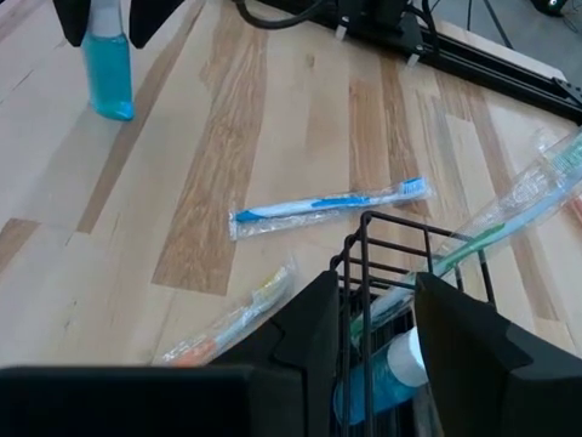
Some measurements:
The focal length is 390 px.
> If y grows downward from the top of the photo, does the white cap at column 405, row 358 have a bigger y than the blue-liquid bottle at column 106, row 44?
yes
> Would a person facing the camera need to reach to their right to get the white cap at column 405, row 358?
no
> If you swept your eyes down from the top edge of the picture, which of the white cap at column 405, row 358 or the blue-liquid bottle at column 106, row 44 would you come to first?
the blue-liquid bottle
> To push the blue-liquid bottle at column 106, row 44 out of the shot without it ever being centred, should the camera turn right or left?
right
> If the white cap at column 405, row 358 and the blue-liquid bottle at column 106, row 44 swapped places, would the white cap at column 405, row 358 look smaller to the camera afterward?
yes
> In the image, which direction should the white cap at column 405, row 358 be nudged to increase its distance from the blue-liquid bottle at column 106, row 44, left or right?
right
